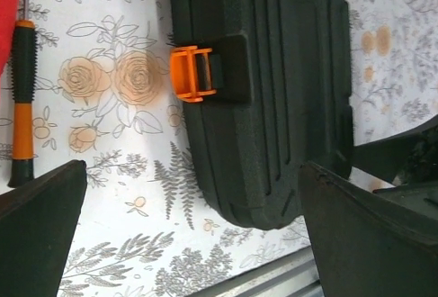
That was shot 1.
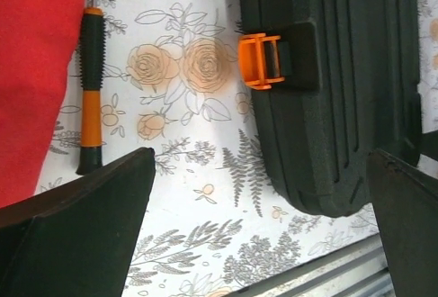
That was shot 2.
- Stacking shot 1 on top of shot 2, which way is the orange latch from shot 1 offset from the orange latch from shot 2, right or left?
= left
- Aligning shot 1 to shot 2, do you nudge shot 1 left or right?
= right
